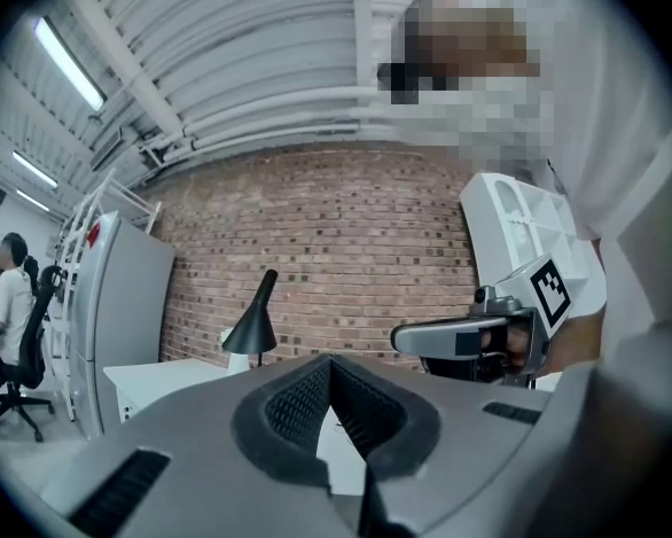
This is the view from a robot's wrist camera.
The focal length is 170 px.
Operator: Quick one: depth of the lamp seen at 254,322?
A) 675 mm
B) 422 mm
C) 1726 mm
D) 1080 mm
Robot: B
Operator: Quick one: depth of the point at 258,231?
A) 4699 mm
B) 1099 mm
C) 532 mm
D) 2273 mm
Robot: B
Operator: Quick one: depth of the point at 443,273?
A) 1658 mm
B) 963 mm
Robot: B
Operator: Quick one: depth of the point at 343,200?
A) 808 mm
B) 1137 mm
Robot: B
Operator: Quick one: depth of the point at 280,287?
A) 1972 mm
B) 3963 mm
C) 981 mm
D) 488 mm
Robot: C
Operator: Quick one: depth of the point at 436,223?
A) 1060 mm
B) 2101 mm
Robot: A
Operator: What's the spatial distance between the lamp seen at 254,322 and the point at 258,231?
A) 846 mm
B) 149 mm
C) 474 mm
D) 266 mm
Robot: A
